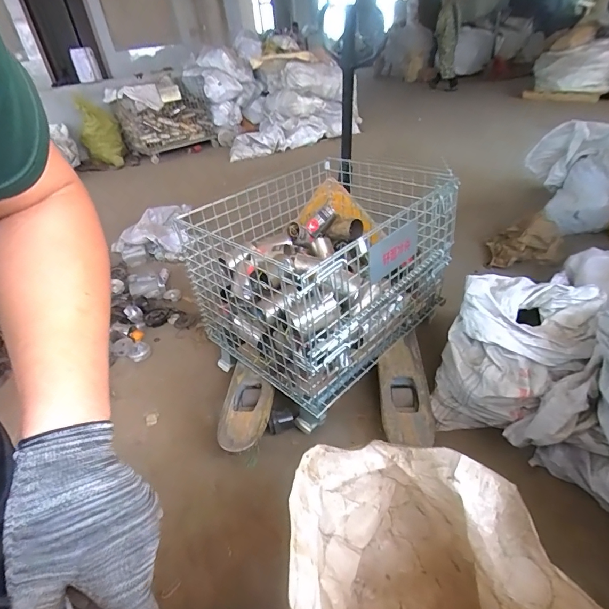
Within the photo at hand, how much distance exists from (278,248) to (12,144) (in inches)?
41.48

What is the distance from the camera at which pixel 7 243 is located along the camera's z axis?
321mm

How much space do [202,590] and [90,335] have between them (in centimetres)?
92.5

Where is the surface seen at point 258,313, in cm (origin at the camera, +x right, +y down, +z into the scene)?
(-13.6, 2.8, 115.9)

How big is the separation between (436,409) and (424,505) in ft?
2.21

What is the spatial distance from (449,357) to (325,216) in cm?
72.7

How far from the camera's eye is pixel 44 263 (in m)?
0.32

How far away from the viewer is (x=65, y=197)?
353 mm

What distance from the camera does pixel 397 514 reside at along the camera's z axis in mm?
667

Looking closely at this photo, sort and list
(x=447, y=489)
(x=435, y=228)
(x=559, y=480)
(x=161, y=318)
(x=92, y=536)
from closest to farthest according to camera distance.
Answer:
1. (x=92, y=536)
2. (x=447, y=489)
3. (x=559, y=480)
4. (x=435, y=228)
5. (x=161, y=318)

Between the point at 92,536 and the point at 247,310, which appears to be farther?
the point at 247,310

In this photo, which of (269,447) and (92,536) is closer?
(92,536)

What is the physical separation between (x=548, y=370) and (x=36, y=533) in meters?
1.13

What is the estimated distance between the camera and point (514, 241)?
5.967 feet

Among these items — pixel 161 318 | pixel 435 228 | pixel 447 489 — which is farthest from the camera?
pixel 161 318

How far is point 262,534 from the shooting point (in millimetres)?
1041

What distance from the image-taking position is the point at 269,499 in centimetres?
111.6

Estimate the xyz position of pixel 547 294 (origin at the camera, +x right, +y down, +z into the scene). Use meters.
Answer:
(0.720, -0.031, 1.153)

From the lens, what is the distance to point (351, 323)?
112.9cm

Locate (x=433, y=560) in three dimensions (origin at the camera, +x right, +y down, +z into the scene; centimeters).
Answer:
(21.9, 43.4, 66.0)

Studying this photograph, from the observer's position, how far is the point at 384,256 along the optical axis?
1132 millimetres

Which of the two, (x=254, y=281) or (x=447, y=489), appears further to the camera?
(x=254, y=281)

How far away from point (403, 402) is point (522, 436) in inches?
14.04
